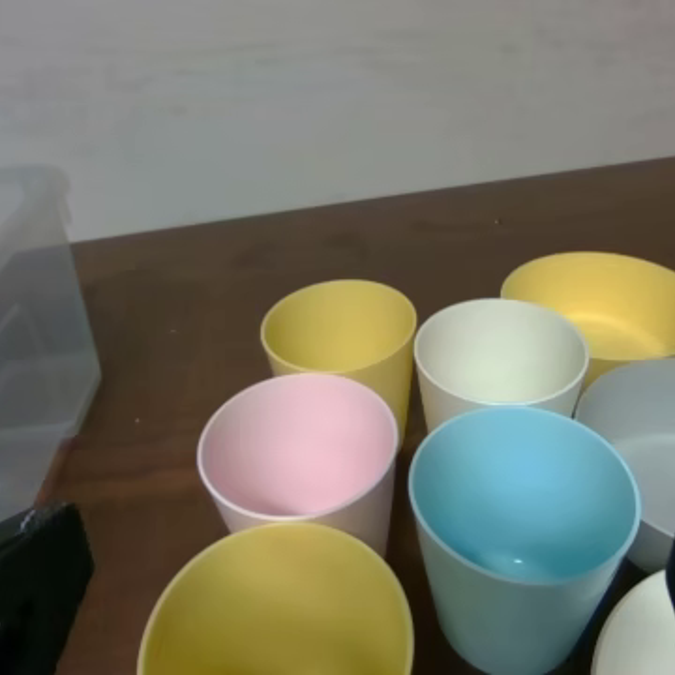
Is the blue cup @ column 522, row 488 at a distance of less than 10 cm from the tips of the gripper fingers? Return a boolean. -> False
Say how far the tool tip is from the pink cup @ column 302, row 437. -> Around 18.3 cm
Move the end effector until it points at the yellow cup @ column 285, row 602 — how far in each direction, sideways and vertical? -> Left by 2.9 cm, down by 10.1 cm
Which way, and how far, should the hand shift sideways to be centered on the yellow bowl @ column 340, row 329? -> Left by 1.8 cm
